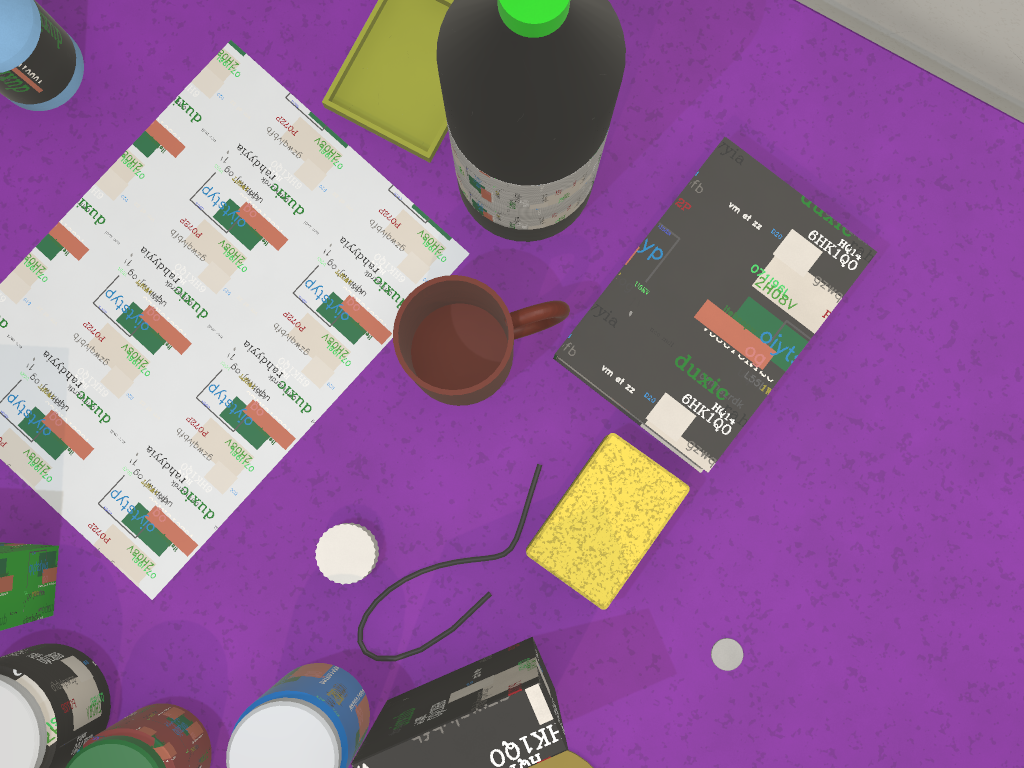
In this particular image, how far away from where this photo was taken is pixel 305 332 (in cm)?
81.3

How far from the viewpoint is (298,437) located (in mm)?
808

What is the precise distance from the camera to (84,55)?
2.715 feet

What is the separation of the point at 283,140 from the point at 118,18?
0.136 m

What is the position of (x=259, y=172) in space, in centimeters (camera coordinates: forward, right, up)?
(82.1, -16.3, 13.7)

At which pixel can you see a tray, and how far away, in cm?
[395, 76], 82.4 cm

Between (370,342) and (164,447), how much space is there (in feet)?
0.480

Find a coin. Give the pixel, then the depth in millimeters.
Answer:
(727,654), 796 millimeters

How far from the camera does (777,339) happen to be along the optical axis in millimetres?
782

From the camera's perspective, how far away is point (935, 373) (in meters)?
0.812

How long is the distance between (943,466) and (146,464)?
1.659 ft

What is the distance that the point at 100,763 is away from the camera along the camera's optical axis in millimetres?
688

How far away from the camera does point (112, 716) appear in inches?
31.29

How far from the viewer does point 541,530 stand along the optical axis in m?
0.769

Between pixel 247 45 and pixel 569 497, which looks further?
pixel 247 45

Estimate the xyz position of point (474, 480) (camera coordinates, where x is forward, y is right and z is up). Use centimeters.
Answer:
(80.6, -2.4, -6.1)

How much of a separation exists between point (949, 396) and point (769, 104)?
220 millimetres
